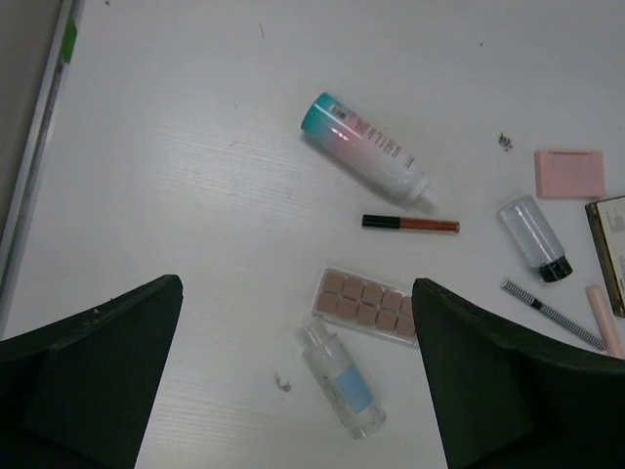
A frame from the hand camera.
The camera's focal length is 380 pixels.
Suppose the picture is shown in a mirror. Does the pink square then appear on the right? no
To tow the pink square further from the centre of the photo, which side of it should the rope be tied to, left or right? right
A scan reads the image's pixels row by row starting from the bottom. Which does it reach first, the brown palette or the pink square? the brown palette
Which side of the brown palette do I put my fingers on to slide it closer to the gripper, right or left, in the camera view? right
